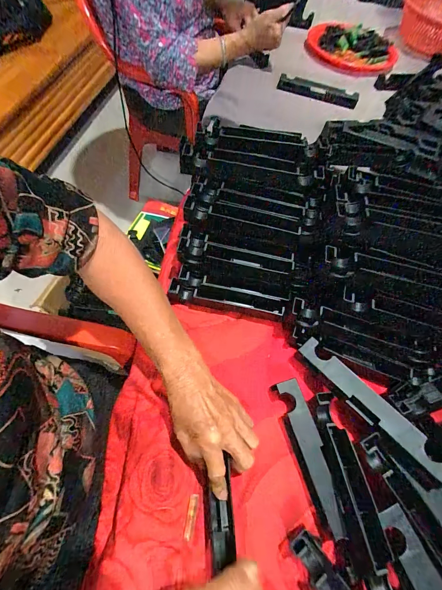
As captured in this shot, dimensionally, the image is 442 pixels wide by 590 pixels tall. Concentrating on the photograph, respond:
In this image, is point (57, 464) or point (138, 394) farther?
point (138, 394)

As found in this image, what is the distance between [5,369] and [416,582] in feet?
1.31

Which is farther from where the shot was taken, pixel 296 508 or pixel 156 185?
pixel 156 185

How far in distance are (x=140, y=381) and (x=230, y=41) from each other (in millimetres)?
884

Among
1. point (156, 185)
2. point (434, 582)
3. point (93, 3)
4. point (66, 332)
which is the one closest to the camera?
point (434, 582)

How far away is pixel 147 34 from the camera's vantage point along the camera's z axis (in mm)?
656

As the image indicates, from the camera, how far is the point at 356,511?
298 millimetres

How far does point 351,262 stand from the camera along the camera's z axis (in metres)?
0.34

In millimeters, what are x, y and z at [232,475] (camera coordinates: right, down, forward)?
(13, 205, 326)

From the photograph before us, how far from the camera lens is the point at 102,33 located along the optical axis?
765mm

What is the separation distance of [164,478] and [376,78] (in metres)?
1.04

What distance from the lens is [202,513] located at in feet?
1.01

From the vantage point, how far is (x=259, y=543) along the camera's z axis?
0.975ft

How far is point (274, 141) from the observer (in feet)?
1.36

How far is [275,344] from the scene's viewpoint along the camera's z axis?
15.64 inches

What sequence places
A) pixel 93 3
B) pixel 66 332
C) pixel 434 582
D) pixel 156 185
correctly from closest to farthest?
pixel 434 582, pixel 66 332, pixel 93 3, pixel 156 185

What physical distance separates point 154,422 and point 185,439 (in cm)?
5.6

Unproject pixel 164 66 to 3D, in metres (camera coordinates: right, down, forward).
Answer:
(-0.137, -0.556, 0.697)

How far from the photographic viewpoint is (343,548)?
0.955 ft

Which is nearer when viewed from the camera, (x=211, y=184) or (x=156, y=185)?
(x=211, y=184)

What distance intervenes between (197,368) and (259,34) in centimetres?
83.4

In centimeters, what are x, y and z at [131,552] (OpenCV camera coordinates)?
(-9.2, 26.4, 29.4)

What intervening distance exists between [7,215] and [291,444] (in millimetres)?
371
